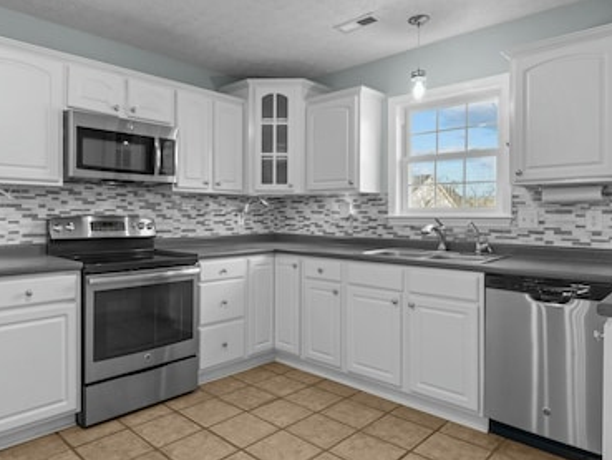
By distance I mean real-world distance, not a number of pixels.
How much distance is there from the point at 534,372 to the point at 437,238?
1245mm

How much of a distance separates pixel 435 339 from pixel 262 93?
234 centimetres

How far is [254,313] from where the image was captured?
3.45 m

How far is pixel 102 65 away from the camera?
9.21ft

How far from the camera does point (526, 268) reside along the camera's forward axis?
2.46 m

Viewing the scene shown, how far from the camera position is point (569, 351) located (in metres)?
2.30

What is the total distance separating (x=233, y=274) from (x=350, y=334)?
918 mm

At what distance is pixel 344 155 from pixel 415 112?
663 mm

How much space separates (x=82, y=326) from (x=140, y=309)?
344mm

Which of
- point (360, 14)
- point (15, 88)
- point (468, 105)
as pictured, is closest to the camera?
point (15, 88)

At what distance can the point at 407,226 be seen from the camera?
3.65m

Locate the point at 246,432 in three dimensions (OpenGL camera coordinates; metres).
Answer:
(-0.33, -1.08, -2.49)

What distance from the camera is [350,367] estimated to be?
3146 millimetres

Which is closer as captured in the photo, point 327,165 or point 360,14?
point 360,14

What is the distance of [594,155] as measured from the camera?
2.49 metres

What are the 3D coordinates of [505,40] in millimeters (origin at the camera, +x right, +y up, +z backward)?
(1297, 1248, -3110)

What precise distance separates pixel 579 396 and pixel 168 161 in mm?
2698

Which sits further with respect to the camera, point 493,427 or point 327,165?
point 327,165

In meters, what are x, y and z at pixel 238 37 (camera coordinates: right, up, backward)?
(-0.49, 1.38, -3.24)

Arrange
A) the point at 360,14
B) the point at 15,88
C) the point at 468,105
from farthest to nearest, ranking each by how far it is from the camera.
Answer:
the point at 468,105, the point at 360,14, the point at 15,88

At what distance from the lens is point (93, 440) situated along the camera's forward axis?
234 cm

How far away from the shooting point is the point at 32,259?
8.35 feet

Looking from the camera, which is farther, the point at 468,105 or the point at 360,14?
the point at 468,105
